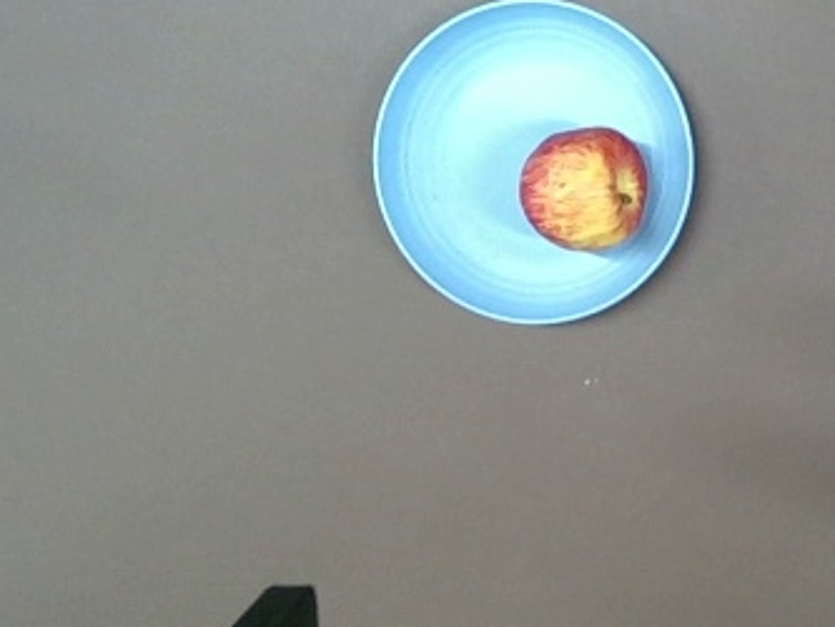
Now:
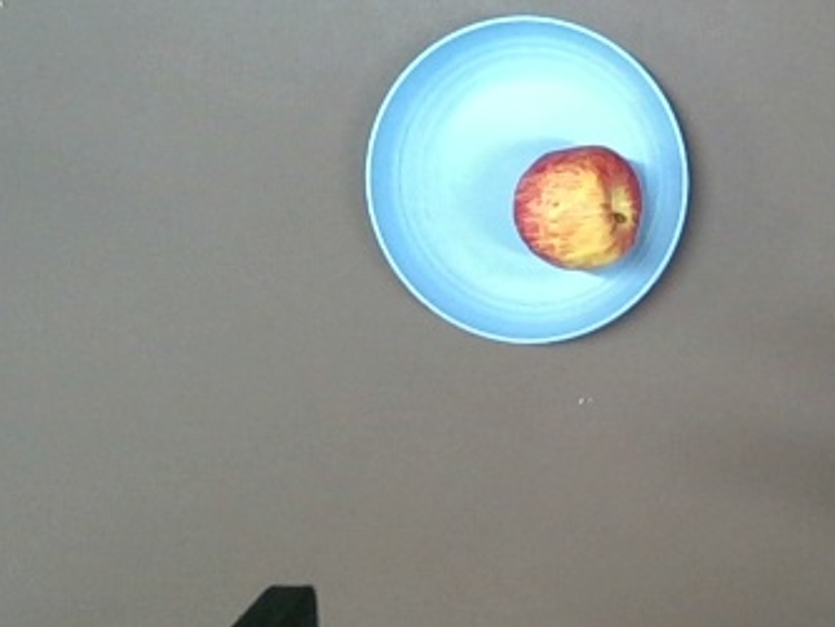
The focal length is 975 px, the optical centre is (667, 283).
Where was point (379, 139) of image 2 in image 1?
[387, 120]
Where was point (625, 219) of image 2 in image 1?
[631, 200]
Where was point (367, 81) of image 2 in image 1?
[374, 64]
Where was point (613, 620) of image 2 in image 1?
[619, 600]
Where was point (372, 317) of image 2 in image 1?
[379, 299]
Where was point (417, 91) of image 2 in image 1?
[424, 73]
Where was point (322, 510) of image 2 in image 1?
[330, 491]
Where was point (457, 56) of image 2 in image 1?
[463, 38]
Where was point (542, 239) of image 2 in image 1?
[549, 220]
